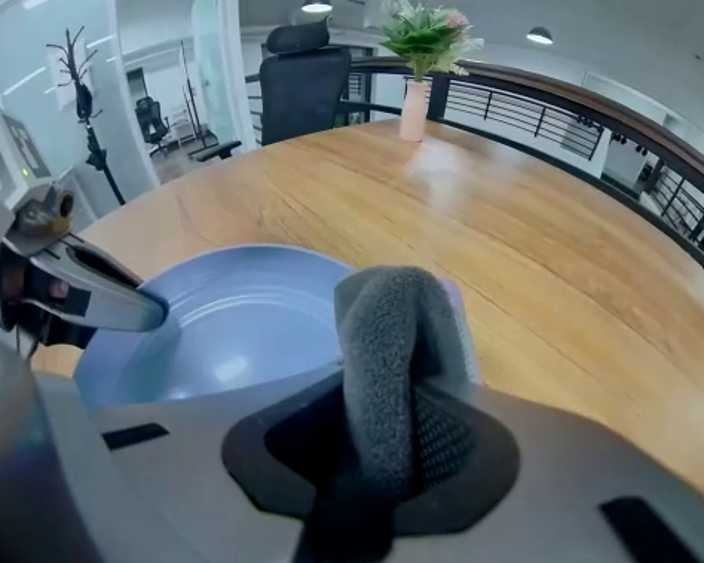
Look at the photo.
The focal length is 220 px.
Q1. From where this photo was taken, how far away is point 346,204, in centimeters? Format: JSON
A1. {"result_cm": 26.5}

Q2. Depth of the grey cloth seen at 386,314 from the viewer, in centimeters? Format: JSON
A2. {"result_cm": 9.3}

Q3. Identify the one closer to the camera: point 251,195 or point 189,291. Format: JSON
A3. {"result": "point 189,291"}

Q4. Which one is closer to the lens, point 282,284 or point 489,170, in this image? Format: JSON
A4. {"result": "point 282,284"}

